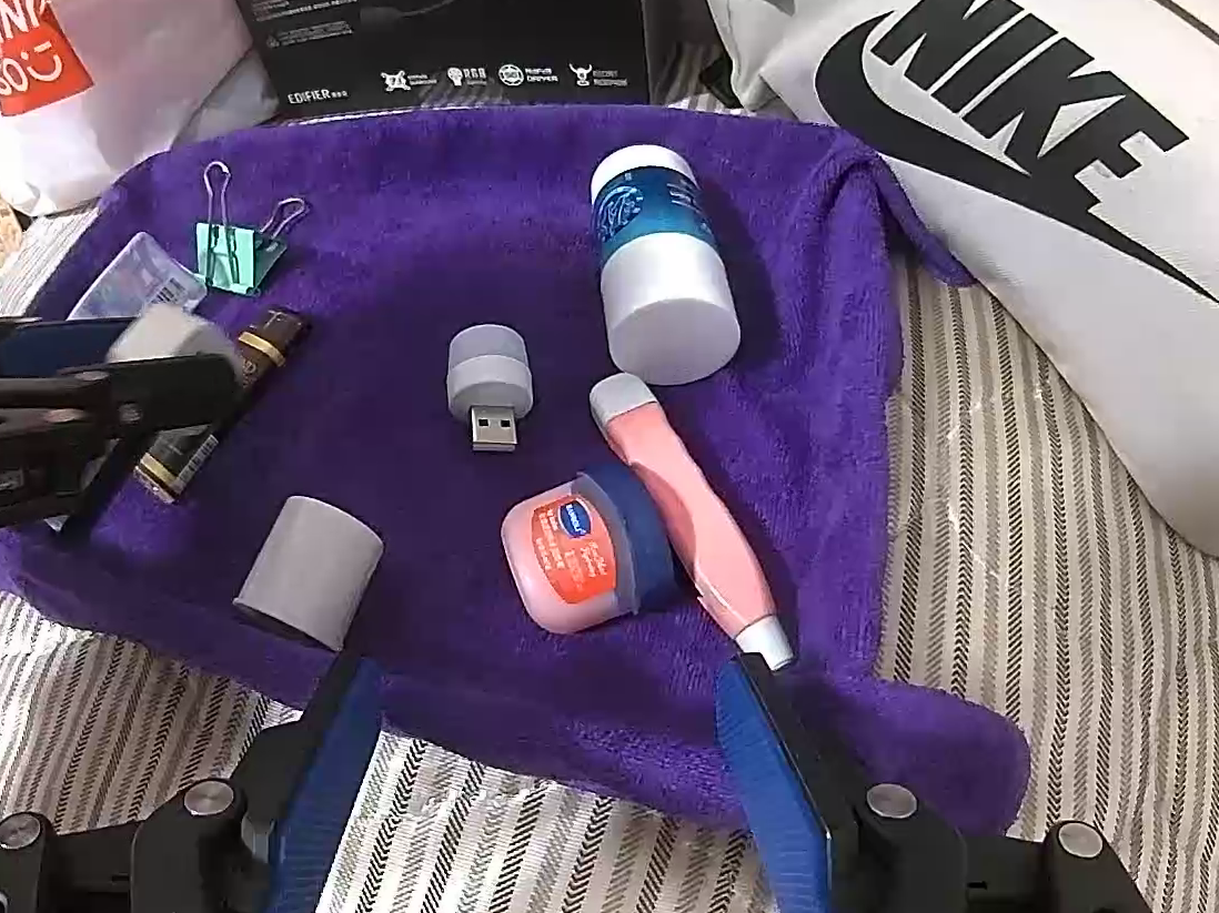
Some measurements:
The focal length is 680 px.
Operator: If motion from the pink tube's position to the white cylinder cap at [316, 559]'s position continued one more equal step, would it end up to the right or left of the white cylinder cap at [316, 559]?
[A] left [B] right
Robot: A
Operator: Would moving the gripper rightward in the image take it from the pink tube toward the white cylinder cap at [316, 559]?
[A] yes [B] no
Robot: B
